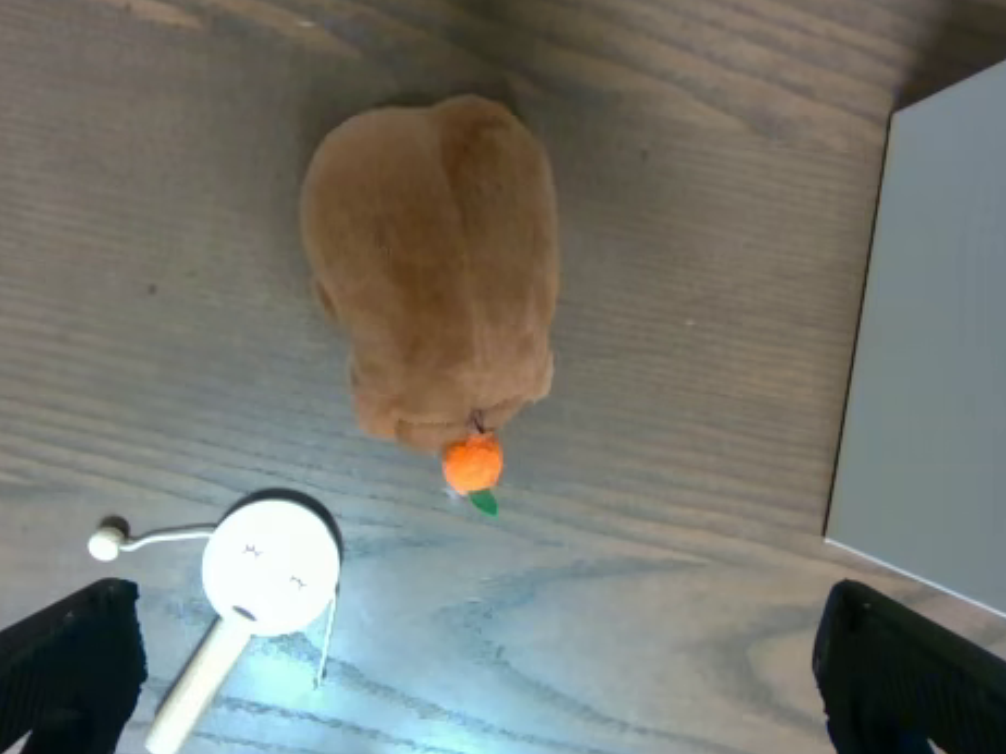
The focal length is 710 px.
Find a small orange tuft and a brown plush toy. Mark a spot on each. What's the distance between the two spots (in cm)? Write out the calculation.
Small orange tuft: pixel (475, 454), depth: about 23.5 cm
Brown plush toy: pixel (427, 205), depth: about 19.6 cm
Offset in the image plane: about 7.5 cm
Depth offset = 23.5 - 19.6 = 3.9 cm
Total distance = sqrt(offset in the image plane^2 + depth offset^2) = sqrt(7.5^2 + 3.9^2) = 8.5 cm
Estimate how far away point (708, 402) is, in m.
0.296
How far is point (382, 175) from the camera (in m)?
0.202
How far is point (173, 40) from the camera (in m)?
0.270
